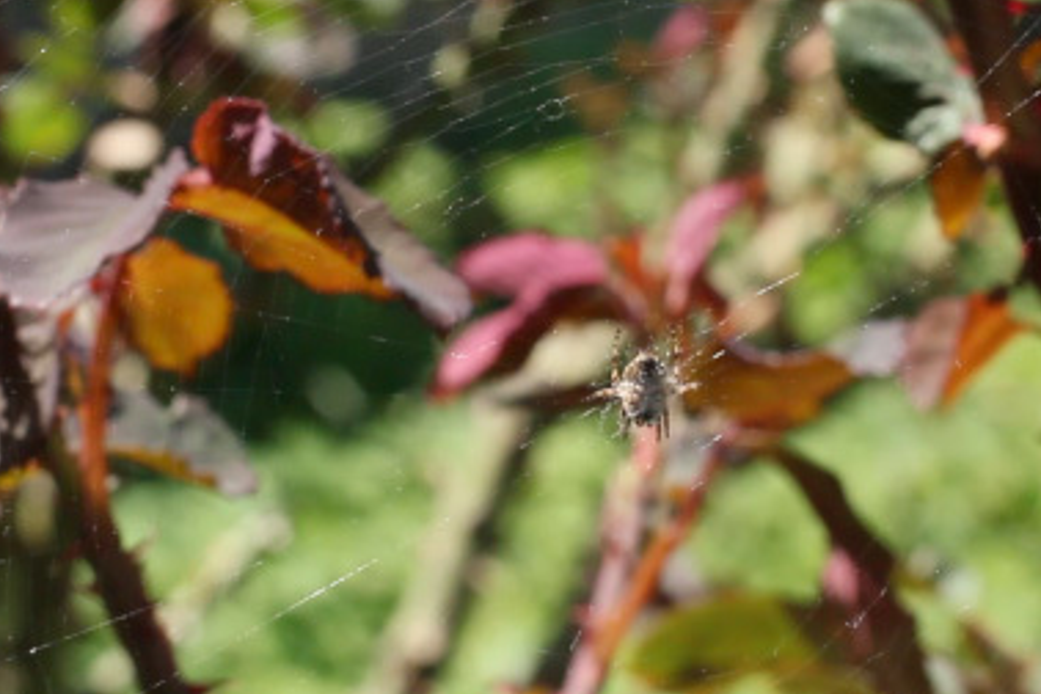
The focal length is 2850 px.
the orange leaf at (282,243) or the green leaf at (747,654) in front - the orange leaf
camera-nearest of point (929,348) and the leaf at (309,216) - the leaf at (309,216)
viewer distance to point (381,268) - 35.9 cm
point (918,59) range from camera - 38.6 cm
